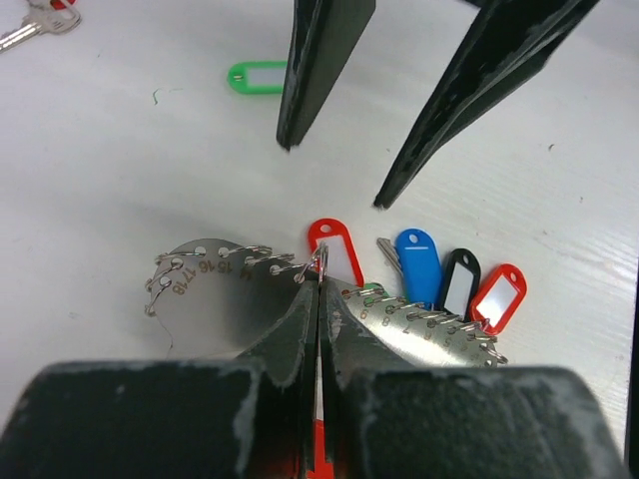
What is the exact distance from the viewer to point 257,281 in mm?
147

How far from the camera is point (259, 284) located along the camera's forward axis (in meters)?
0.147

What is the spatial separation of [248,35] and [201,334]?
18.8 cm

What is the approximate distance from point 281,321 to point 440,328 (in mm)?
88

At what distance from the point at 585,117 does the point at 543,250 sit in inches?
4.46

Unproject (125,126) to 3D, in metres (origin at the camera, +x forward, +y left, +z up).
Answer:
(0.209, 0.108, 0.061)

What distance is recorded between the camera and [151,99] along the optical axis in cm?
21.6

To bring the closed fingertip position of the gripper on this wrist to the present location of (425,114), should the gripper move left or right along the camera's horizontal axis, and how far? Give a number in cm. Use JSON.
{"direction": "right", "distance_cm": 3.0}

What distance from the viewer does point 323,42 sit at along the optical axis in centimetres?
11.3

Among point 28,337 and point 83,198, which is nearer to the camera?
point 28,337

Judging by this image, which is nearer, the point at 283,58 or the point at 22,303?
the point at 22,303

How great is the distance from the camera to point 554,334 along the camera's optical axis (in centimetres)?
21.4

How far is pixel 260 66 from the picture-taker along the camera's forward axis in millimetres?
231

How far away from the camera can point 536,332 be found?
8.37 inches

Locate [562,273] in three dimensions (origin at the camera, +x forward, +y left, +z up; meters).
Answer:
(0.227, -0.139, -0.021)

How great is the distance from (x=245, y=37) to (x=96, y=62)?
3.40 inches

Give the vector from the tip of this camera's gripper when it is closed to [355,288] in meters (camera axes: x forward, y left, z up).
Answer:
(0.017, -0.015, -0.002)

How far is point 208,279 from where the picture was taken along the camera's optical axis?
0.145 meters

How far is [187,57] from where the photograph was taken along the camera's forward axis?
0.750 ft

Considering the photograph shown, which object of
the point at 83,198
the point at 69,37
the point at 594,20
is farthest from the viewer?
the point at 594,20

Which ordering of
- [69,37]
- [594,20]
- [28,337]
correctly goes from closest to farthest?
[28,337] < [69,37] < [594,20]

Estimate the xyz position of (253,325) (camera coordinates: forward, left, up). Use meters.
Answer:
(0.147, 0.027, -0.033)

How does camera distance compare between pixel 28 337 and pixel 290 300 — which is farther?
pixel 28 337

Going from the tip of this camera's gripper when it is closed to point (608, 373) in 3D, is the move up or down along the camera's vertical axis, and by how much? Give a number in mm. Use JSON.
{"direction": "down", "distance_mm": 55}

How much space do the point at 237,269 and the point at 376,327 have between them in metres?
0.061

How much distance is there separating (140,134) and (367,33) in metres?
0.159

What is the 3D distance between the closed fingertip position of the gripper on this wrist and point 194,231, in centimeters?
8.4
